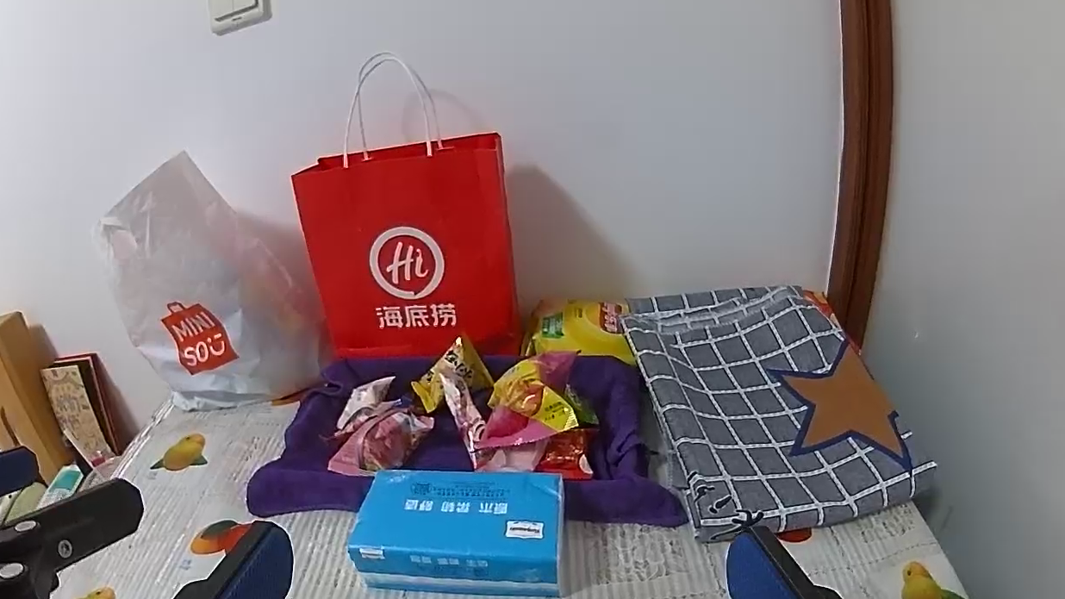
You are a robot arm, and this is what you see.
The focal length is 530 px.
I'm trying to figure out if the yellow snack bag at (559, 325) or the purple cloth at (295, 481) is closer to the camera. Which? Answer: The purple cloth.
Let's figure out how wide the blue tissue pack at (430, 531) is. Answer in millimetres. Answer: 93mm.
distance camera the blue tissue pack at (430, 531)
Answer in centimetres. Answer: 36.8cm.
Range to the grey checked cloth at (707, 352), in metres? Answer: 0.582m.
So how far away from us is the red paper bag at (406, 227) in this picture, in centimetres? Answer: 54.1cm.
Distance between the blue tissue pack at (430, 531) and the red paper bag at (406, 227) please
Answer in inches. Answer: 12.8in.
